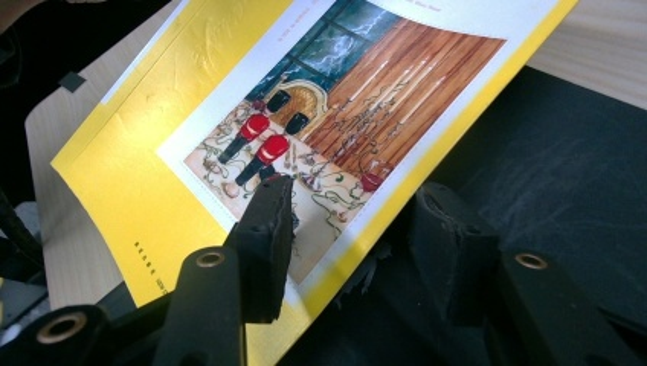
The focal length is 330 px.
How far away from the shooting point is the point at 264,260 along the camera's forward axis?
0.069 m

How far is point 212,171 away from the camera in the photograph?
0.462 feet

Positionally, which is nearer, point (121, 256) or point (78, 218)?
point (121, 256)

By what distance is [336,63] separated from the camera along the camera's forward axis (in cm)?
13.9

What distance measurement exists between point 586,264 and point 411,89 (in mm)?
71

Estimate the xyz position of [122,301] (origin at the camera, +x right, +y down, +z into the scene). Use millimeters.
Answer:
(-107, 64, 176)

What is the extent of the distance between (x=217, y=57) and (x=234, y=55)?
0.011 m

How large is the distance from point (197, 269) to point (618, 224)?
0.360 feet

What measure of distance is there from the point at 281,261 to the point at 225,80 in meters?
0.119

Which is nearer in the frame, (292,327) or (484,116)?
(292,327)

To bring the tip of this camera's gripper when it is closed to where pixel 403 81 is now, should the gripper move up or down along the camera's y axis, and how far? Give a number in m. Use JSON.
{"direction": "up", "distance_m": 0.042}

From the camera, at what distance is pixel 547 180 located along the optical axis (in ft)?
0.341

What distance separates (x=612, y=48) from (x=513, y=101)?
8.9cm

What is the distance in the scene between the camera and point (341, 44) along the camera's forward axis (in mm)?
143

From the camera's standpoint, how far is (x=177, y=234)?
0.131 m

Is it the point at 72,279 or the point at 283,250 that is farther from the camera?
the point at 72,279

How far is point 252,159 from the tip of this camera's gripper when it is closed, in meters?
0.045

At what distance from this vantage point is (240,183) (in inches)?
5.09

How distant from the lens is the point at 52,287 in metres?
0.206

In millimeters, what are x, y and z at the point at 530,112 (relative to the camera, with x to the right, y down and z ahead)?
(74, -25, 118)

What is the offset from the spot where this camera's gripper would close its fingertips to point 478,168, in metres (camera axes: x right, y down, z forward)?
(0.045, -0.011, 0.002)

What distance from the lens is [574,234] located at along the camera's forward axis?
0.309 feet

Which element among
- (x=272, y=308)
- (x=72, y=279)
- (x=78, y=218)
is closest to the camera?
(x=272, y=308)

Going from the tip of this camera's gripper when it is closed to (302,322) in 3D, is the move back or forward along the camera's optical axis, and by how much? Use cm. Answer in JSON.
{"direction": "back", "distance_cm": 2.1}

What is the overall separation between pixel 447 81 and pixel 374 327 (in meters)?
0.080

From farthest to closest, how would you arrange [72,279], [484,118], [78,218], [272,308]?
1. [78,218]
2. [72,279]
3. [484,118]
4. [272,308]

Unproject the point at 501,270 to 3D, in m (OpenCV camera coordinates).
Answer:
(0.034, 0.017, 0.064)
